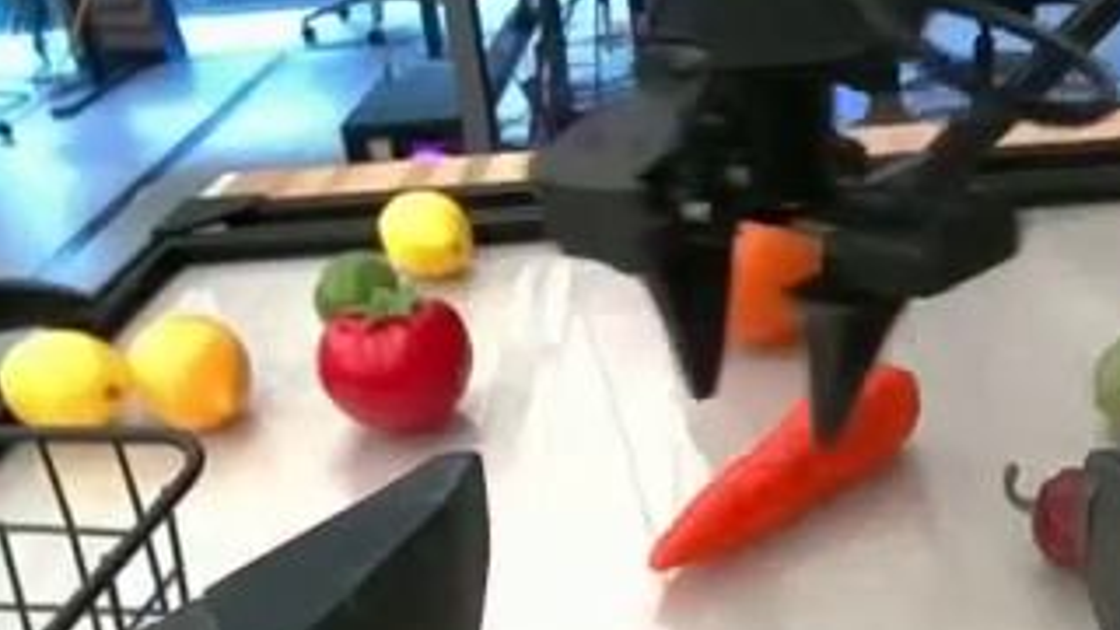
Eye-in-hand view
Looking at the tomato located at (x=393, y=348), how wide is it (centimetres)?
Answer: approximately 6.9 centimetres
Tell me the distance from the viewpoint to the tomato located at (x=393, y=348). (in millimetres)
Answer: approximately 516 millimetres
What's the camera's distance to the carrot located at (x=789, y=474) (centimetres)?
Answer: approximately 45.0 centimetres
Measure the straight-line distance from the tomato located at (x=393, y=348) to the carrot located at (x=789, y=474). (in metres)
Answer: approximately 0.192 metres
